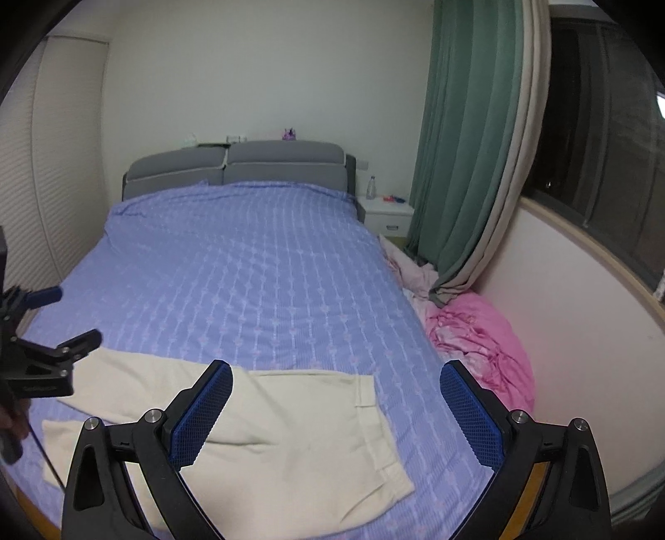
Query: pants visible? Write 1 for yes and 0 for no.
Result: 1
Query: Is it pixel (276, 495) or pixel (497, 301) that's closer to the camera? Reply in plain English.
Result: Pixel (276, 495).
